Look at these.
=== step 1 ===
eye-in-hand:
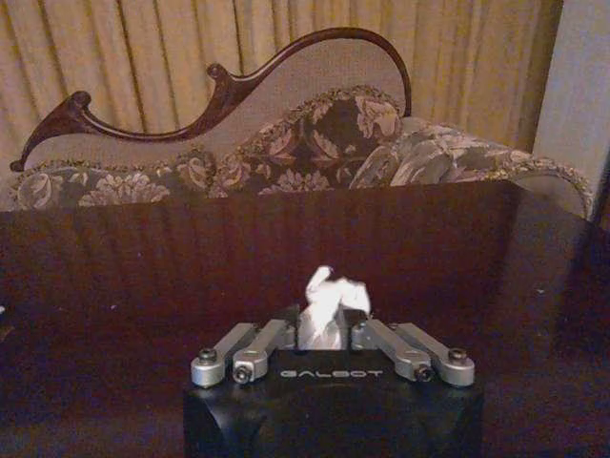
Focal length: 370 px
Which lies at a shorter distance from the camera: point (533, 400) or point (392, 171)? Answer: point (533, 400)
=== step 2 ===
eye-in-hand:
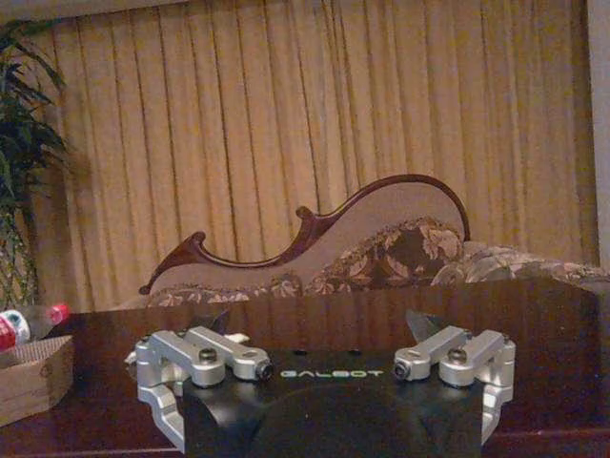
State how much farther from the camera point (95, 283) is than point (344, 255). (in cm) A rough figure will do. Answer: roughly 86 cm
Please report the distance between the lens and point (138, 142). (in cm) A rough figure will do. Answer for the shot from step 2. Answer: roughly 245 cm
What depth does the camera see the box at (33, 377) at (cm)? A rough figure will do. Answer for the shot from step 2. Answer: roughly 37 cm
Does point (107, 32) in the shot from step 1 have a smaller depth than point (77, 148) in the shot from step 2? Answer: yep
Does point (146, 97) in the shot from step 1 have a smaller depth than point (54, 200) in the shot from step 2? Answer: yep
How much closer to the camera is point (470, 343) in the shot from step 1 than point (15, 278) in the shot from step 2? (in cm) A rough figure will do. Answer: 167 cm
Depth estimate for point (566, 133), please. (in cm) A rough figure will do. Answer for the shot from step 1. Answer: roughly 167 cm
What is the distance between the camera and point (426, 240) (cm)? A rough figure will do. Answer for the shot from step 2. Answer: roughly 159 cm
